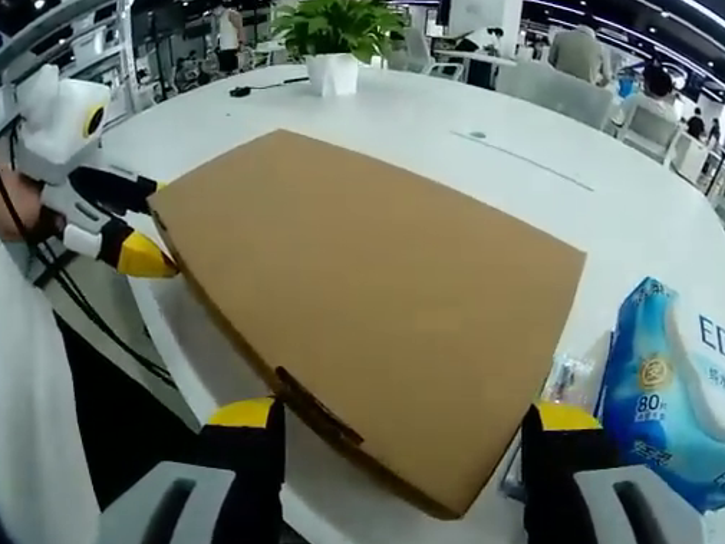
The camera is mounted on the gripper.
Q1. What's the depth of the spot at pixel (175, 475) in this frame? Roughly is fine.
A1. 6 cm

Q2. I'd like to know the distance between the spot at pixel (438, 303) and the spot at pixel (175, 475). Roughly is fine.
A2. 11 cm

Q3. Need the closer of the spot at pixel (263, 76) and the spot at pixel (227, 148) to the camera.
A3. The spot at pixel (227, 148)

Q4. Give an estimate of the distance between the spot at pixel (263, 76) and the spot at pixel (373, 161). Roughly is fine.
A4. 142 cm

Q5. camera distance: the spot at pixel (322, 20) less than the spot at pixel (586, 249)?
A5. No

